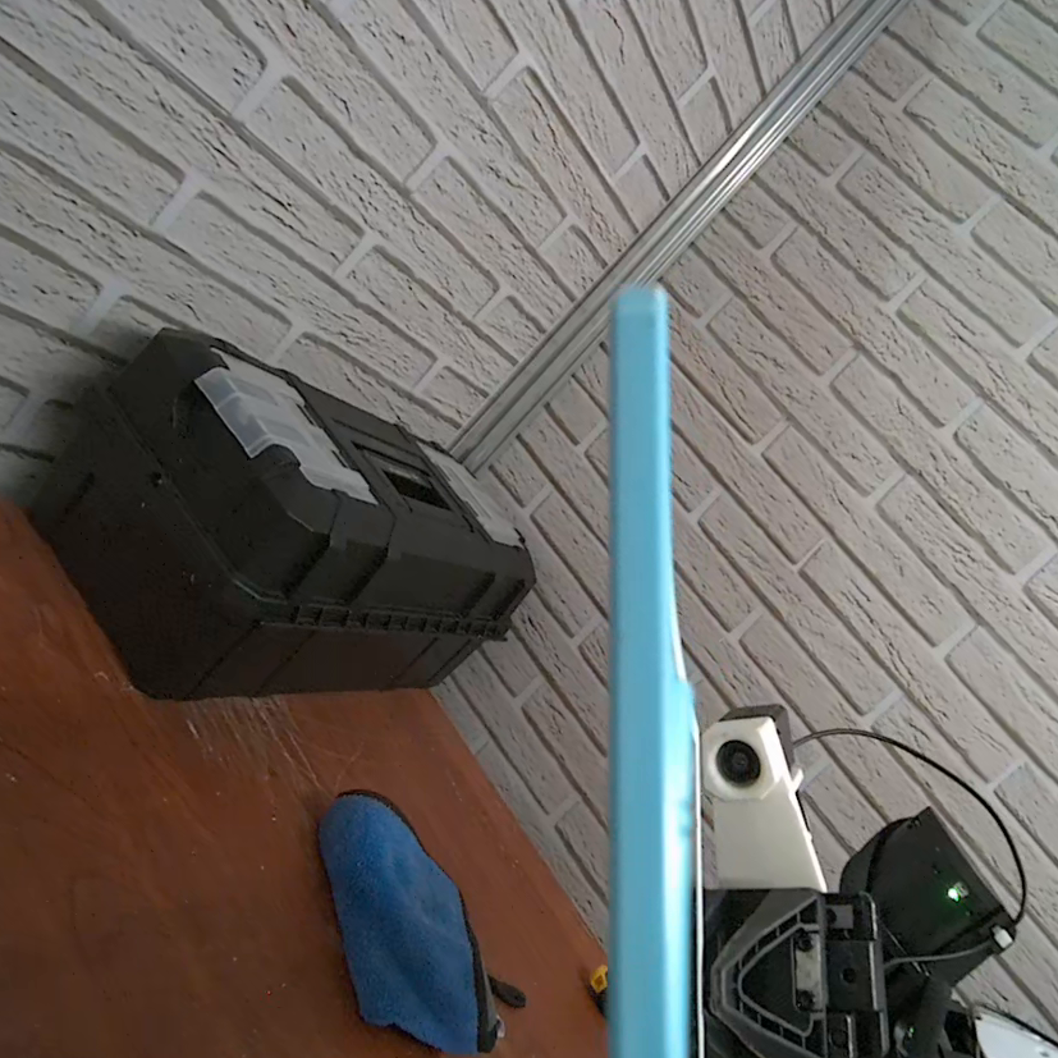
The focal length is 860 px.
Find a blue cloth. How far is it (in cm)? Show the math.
Pixel: (401, 916)
Edges: (325, 813), (472, 1054)
Span in pixels = sqrt((472 - 325)^2 + (1054 - 813)^2) = 282 px
True span ≈ 18.0 cm
Distance = focal length * true span / span in pixels = 860 * 18.0 / 282 = 54.9 cm
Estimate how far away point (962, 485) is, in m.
0.78
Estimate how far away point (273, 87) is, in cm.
55.7
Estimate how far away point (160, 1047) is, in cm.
42.0
